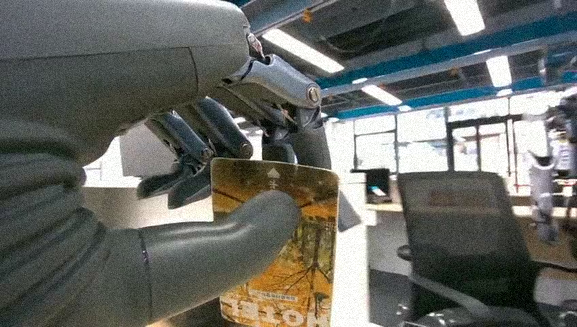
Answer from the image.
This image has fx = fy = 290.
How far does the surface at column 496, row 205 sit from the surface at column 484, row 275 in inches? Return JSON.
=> {"value_in": 9.6}
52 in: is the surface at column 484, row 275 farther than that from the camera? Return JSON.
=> {"value": false}
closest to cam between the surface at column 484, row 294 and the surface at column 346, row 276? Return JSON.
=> {"value": "surface at column 346, row 276"}
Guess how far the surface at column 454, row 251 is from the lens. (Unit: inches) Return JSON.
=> {"value_in": 36.2}
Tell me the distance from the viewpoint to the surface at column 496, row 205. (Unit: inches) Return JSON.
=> {"value_in": 39.0}
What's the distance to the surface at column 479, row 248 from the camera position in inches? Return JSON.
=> {"value_in": 36.6}
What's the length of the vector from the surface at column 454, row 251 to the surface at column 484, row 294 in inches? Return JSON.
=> {"value_in": 6.1}
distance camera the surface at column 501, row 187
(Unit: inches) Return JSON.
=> {"value_in": 40.1}
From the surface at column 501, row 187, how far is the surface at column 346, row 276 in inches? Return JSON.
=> {"value_in": 35.3}
